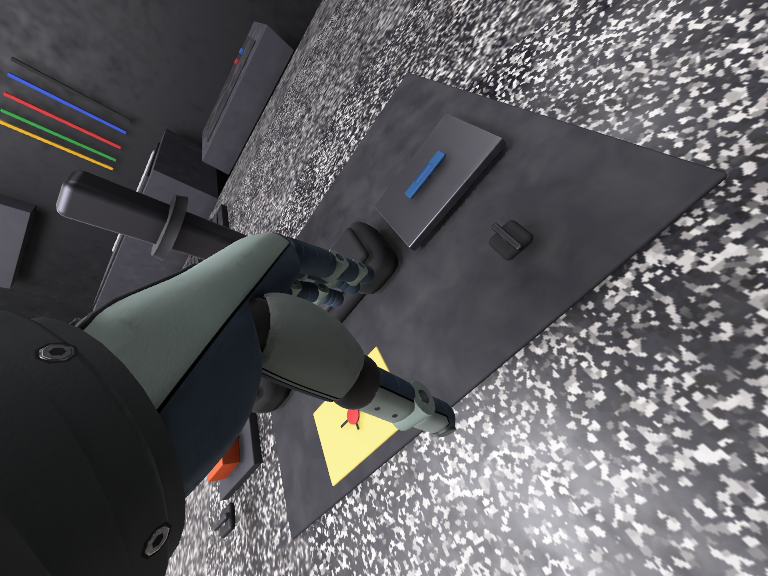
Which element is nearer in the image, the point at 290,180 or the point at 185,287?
the point at 185,287

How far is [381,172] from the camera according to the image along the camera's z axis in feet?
1.39

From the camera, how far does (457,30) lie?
0.40m

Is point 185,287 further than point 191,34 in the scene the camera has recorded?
No

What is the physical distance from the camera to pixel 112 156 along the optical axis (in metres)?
1.38

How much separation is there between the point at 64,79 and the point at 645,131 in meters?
1.94

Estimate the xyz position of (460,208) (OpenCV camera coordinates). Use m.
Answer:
(0.083, -0.087, 0.307)

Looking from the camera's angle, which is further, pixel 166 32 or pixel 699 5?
pixel 166 32

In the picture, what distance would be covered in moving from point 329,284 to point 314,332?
0.10 metres

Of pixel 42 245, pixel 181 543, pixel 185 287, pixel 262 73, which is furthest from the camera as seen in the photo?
pixel 42 245

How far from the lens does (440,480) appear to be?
248 millimetres

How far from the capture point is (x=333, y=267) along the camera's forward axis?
0.14 meters

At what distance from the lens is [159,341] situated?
54 millimetres

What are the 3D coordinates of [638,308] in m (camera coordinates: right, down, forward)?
(0.173, 0.014, 0.190)

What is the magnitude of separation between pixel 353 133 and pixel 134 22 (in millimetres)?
1383

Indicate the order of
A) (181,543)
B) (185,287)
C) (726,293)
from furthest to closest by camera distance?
(181,543) → (726,293) → (185,287)

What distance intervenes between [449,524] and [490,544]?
0.03 metres

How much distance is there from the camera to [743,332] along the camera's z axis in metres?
0.16

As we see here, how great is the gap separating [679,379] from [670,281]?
6.2 centimetres

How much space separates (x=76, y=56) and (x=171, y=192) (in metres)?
0.71

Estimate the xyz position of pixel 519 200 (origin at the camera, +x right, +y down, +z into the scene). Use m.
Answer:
(0.127, -0.082, 0.263)

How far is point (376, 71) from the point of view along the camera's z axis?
0.54 metres

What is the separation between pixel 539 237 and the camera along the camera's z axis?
24.1 centimetres
